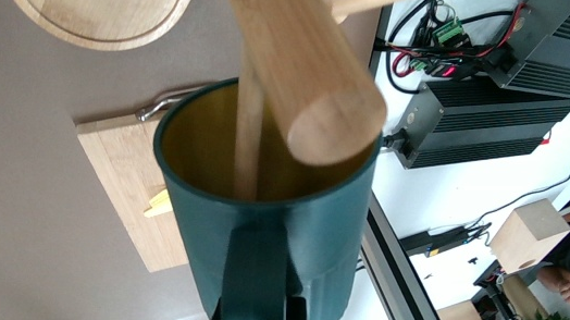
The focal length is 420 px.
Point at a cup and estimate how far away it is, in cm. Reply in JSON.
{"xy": [289, 243], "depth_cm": 13.0}
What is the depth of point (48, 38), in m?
0.353
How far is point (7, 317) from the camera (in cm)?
68.6
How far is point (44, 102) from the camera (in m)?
0.399
